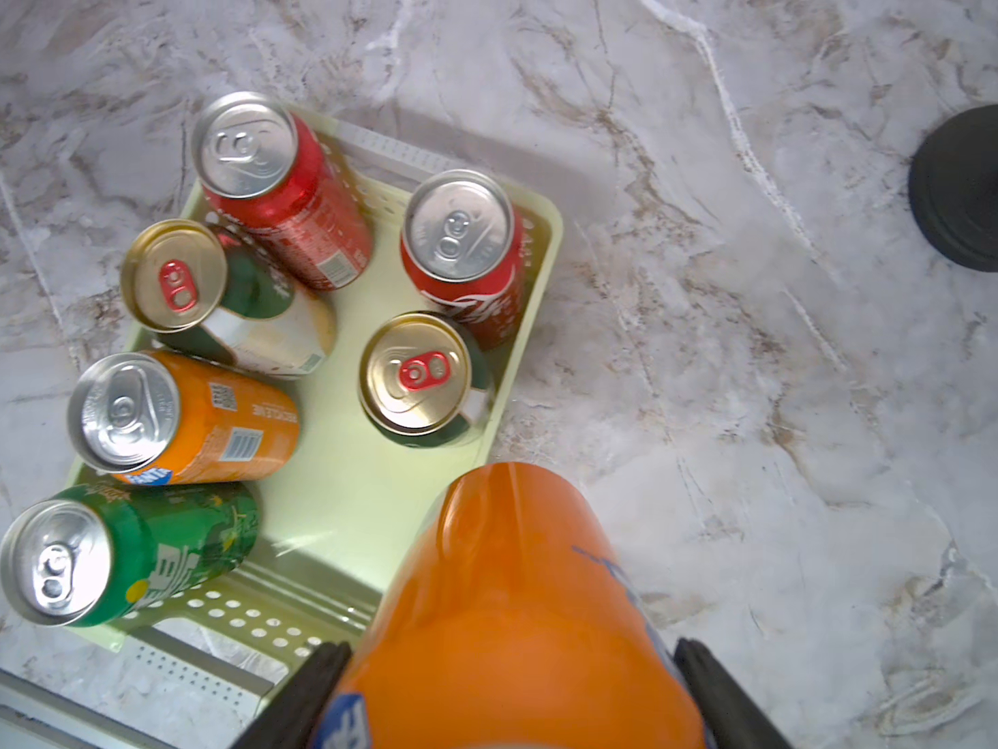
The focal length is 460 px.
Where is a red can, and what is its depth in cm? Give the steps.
Position in the image: (270, 183)
Edge pixels: (249, 232), (320, 144)
Apparent size = sqrt((320 - 249)^2 + (232 - 144)^2) = 113 px
Physical size ≈ 5.8 cm
Distance = focal length * physical size / apparent size = 460 * 5.8 / 113 = 23.6 cm
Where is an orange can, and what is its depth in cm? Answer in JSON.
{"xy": [170, 419], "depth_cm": 21.9}
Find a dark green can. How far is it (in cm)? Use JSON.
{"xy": [107, 548], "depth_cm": 21.2}
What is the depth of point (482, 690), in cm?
6.2
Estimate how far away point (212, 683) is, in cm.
23.6
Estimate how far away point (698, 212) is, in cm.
34.1
